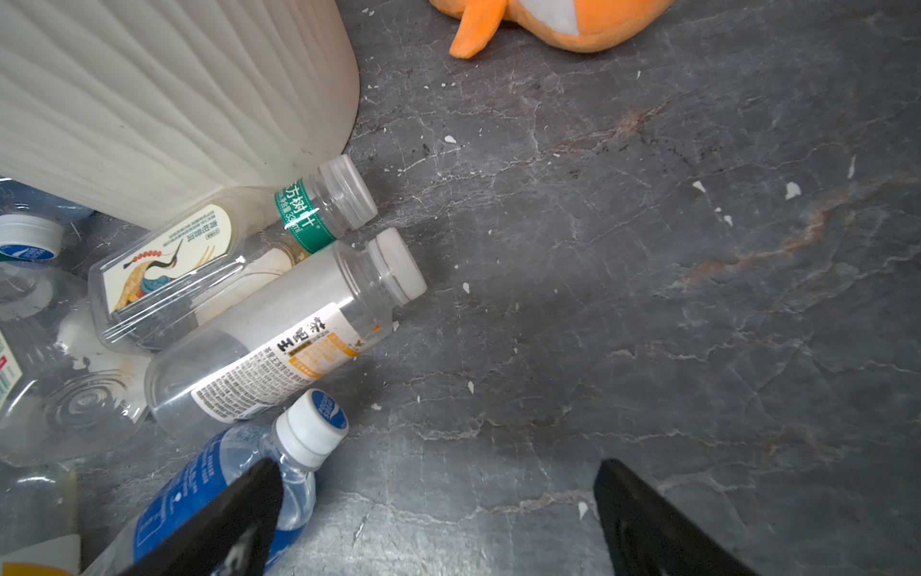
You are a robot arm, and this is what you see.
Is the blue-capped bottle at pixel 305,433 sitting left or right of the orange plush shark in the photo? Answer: Left.
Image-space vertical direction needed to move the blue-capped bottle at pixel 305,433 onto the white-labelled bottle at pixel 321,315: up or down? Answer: Up.
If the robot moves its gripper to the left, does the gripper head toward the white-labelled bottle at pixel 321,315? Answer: Yes.
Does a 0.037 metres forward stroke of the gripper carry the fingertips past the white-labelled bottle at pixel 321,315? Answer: No.
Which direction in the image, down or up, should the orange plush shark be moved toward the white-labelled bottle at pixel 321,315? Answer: Down.
